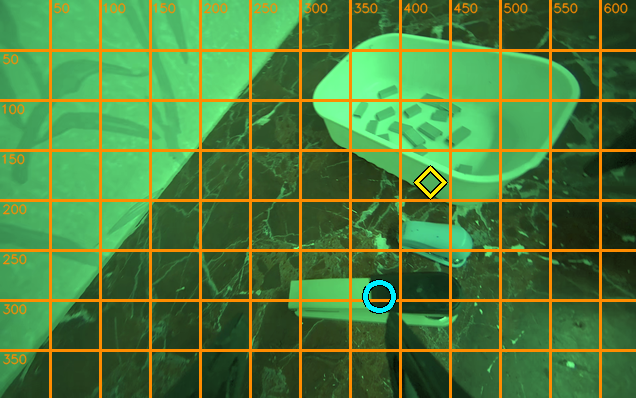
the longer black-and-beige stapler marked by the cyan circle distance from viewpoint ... 0.18 m
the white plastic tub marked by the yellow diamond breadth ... 0.17 m
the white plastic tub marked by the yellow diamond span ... 0.25 m
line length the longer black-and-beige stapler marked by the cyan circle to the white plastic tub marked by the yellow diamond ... 0.13 m
